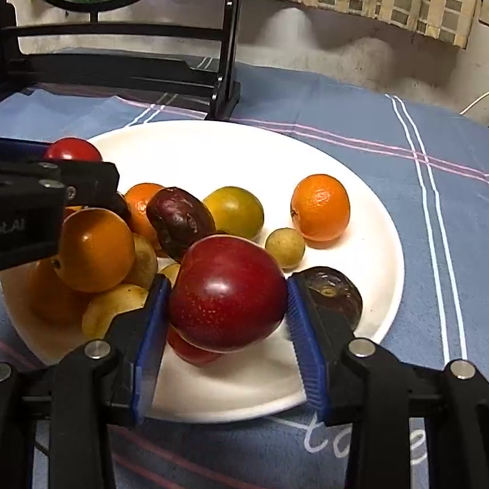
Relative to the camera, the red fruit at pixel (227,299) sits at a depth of 10.3 centimeters.
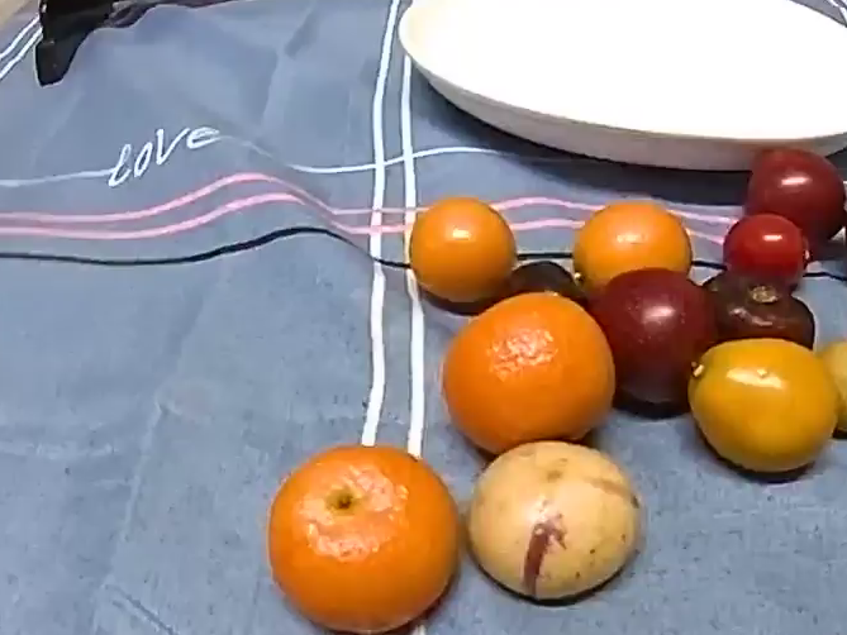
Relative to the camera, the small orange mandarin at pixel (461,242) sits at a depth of 24.6 centimeters.
